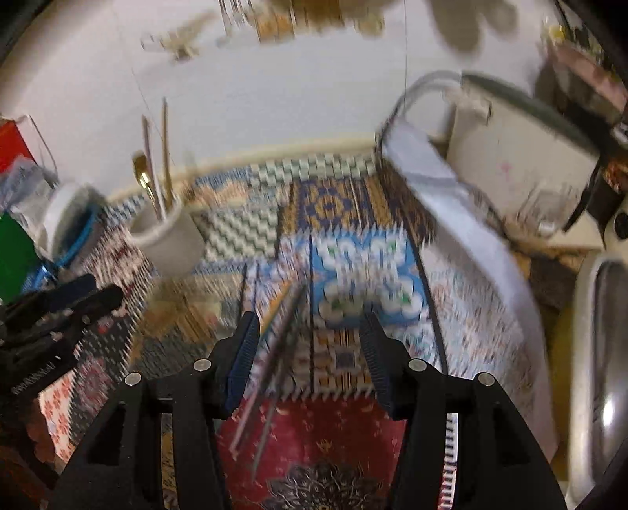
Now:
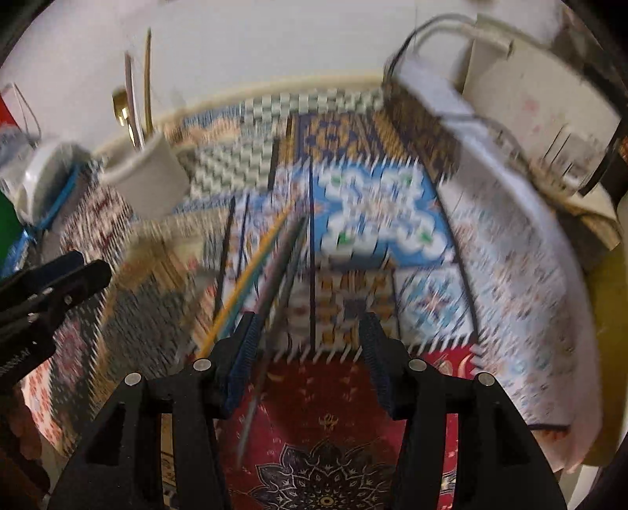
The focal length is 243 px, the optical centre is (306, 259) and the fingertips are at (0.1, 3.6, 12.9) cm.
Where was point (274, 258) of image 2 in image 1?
[280, 318]
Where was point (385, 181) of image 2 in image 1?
[373, 249]
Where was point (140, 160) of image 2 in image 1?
[165, 231]
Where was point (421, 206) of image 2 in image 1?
[403, 271]
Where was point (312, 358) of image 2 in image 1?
[311, 397]
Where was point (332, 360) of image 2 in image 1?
[327, 399]
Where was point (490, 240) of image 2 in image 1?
[462, 297]
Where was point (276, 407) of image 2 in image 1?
[283, 434]
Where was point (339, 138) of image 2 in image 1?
[335, 206]
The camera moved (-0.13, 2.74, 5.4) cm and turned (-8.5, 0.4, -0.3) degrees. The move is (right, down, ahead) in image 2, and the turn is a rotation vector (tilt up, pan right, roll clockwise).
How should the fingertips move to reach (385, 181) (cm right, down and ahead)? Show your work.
Same point in image 1: (373, 249)
Lens distortion: too large to triangulate
Depth ≈ 24.3 cm
Right of the camera ≈ 8.5 cm
Down from the camera ≈ -8.4 cm
Offset = (right, down, depth) - fingertips = (8.5, -8.4, 24.3) - (0.1, 3.6, 12.9) = (8.4, -12.0, 11.4) cm
Is that point where the fingertips would close? no
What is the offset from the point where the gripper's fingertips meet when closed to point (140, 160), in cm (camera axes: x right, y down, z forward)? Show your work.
Same point in image 1: (165, 231)
Lens distortion: too large to triangulate
Depth ≈ 18.6 cm
Right of the camera ≈ -16.6 cm
Down from the camera ≈ -9.9 cm
Offset = (right, down, depth) - fingertips = (-16.6, -9.9, 18.6) - (0.1, 3.6, 12.9) = (-16.7, -13.5, 5.7) cm
Is that point where the fingertips would close? no
